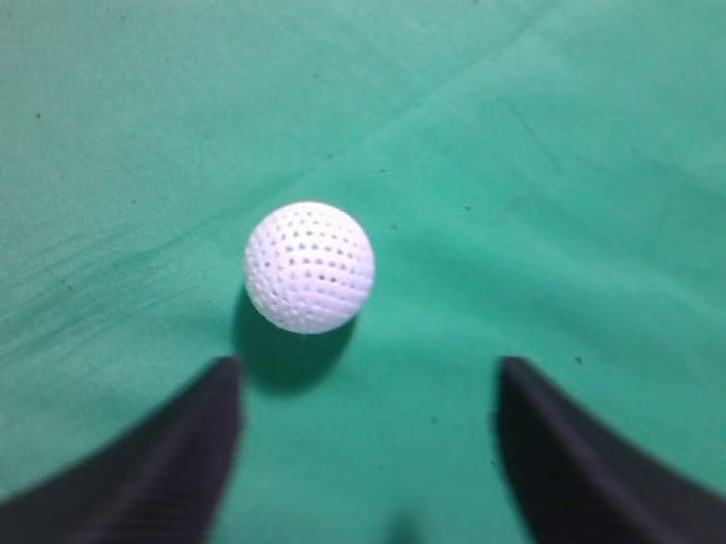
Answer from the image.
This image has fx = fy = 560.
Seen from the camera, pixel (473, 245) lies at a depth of 19 cm.
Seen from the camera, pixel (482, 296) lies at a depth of 19 cm.
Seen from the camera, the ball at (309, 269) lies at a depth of 15 cm.
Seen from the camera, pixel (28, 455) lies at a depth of 19 cm.
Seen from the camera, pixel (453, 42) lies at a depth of 20 cm.
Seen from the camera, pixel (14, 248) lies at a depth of 20 cm.
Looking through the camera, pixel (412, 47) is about 20 cm away.
